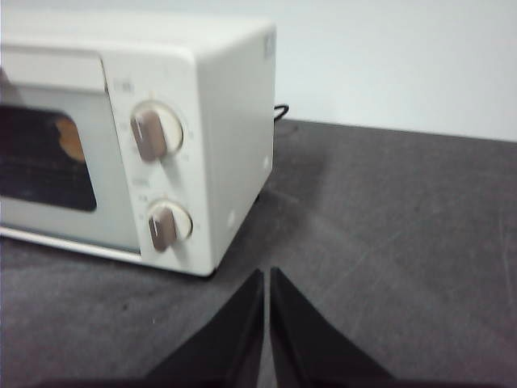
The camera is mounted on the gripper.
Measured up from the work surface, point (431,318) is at 0mm.
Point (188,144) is 148mm above the work surface.
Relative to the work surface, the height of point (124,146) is 139mm.
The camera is 244mm above the work surface.
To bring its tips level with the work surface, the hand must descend 156mm.
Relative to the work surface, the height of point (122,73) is 189mm.
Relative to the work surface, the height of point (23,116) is 149mm.
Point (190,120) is 165mm above the work surface.
